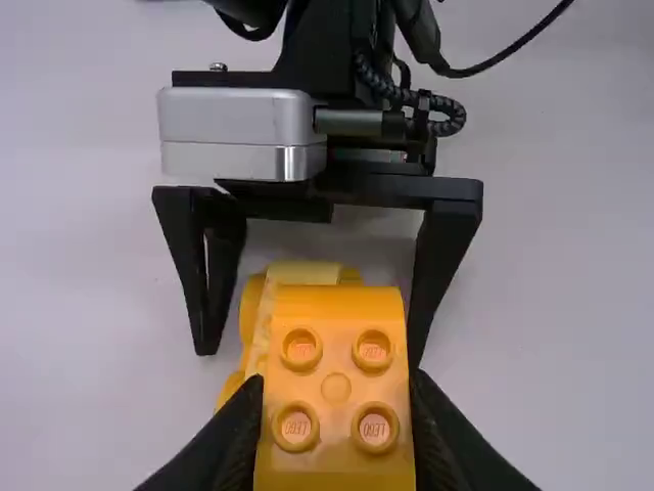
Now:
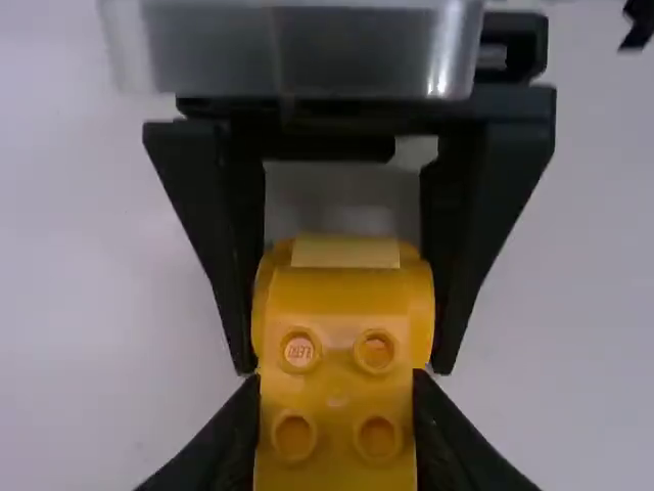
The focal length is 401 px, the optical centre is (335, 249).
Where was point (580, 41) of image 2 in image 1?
[495, 131]
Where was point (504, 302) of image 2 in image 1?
[450, 329]
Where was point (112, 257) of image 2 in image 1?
[154, 321]
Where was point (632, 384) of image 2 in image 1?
[553, 382]
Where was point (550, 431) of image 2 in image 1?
[492, 424]
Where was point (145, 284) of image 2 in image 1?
[180, 340]
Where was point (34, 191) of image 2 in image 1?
[95, 279]
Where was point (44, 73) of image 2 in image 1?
[101, 192]
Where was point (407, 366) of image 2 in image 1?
moved
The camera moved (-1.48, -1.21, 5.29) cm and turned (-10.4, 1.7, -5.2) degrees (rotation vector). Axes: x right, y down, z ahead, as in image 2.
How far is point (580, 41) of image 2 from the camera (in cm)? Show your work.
Match in image 1: (495, 131)
Lens distortion: small
Without the rotation = (495, 131) rotated by (10.4, -1.7, 5.2) degrees = (506, 65)
Parallax in x = 506 − 580 = -74 px
Pixels from centre = 506 − 335 = 171 px
Depth = (focal length × move right − pixels from centre × move ahead) ÷ parallax = (401 × (-1.48) − 171 × 5.29) ÷ (-74) = (-593.48 − 904.59) ÷ (-74) = -1498.07 ÷ (-74) = 20.2 cm
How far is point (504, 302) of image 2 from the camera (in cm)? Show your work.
Match in image 1: (450, 329)
Lens distortion: small
Without the rotation = (450, 329) rotated by (10.4, -1.7, 5.2) degrees = (431, 264)
Parallax in x = 431 − 504 = -73 px
Pixels from centre = 431 − 335 = 96 px
Depth = (focal length × move right − pixels from centre × move ahead) ÷ parallax = (401 × (-1.48) − 96 × 5.29) ÷ (-73) = (-593.48 − 507.84) ÷ (-73) = -1101.32 ÷ (-73) = 15.1 cm
